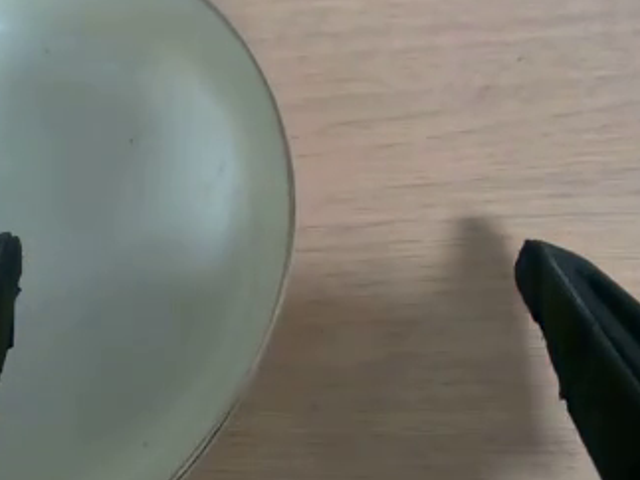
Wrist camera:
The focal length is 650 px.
Question: How far does the camera sit from the spot at (575,459)?
A) 11.1 inches
B) 35.8 inches
C) 19.9 inches
D) 6.2 inches
Answer: D

Question: What's the depth of the spot at (74,417) in this frame?
A) 9.0 inches
B) 4.1 inches
C) 6.1 inches
D) 2.8 inches
Answer: C

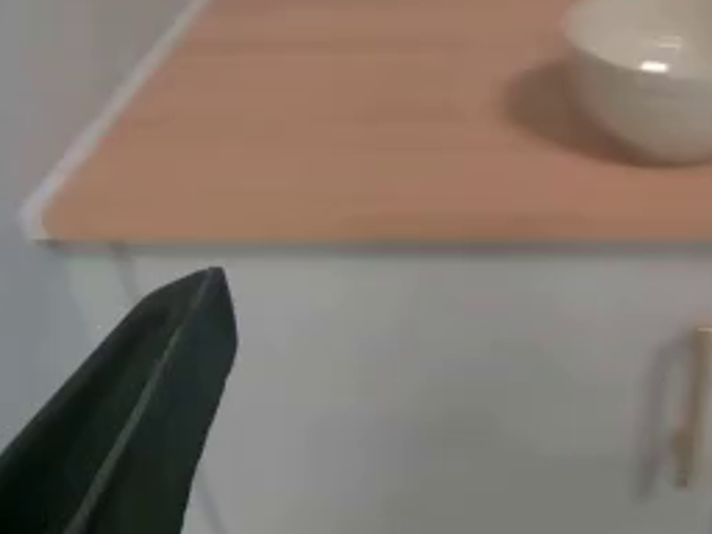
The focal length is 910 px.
Question: How far does the camera sit from the spot at (485,321)?
A) 41.2 inches
B) 18.8 inches
C) 90.2 inches
D) 8.6 inches
Answer: B

Question: What's the depth of the spot at (607,360) in this frame?
A) 6.9 inches
B) 18.8 inches
C) 11.4 inches
D) 4.2 inches
Answer: B

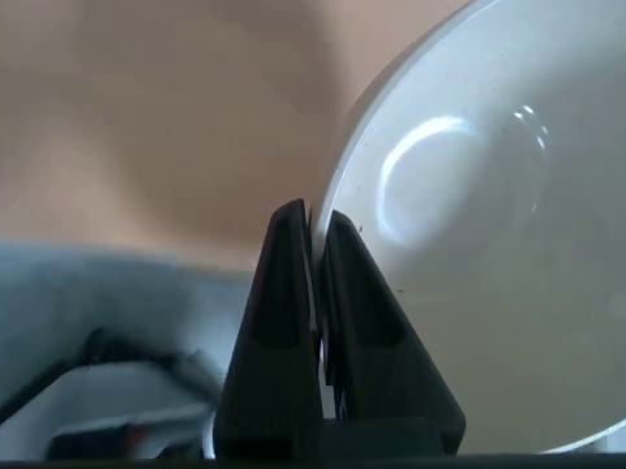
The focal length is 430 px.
Question: How far does the camera sit from the large cream bowl at (515,248)?
A) 12.0 inches
B) 8.2 inches
C) 25.8 inches
D) 17.6 inches
Answer: B

Question: What's the depth of the spot at (414,283) in this frame?
A) 2.1 inches
B) 7.8 inches
C) 1.1 inches
D) 4.1 inches
Answer: B

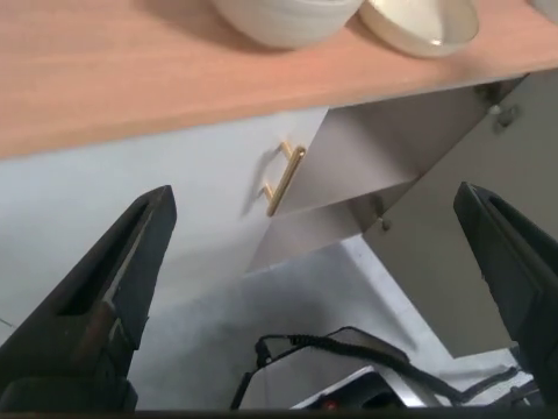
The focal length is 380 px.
Question: How far does the camera sit from the spot at (374,167)?
A) 62.9 inches
B) 29.1 inches
Answer: B

Question: What's the depth of the spot at (24,37) in this frame?
A) 16.7 inches
B) 10.7 inches
Answer: B

